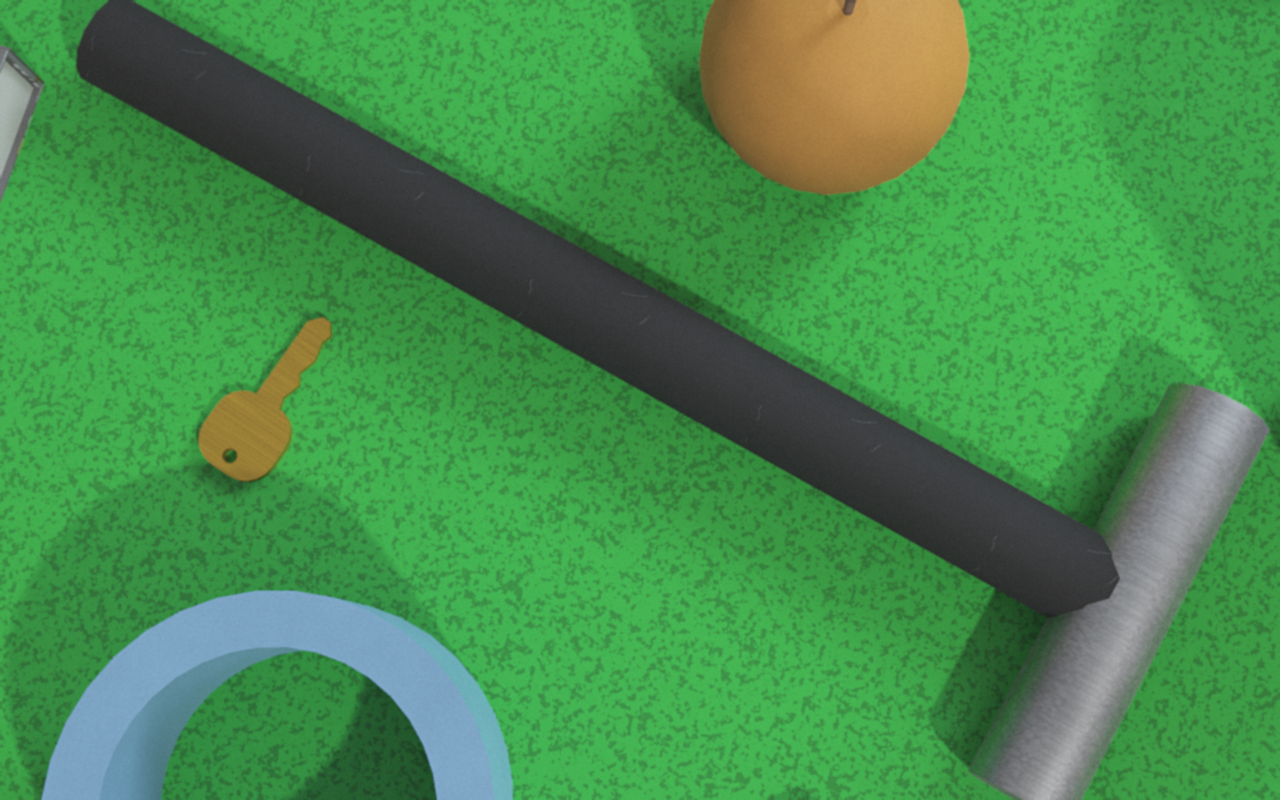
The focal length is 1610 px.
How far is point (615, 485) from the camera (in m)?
0.419
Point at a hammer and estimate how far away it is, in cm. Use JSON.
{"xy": [754, 397], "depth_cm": 39.7}
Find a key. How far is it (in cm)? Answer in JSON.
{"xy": [261, 413], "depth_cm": 41.9}
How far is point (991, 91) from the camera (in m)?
0.436
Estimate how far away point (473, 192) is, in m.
0.411
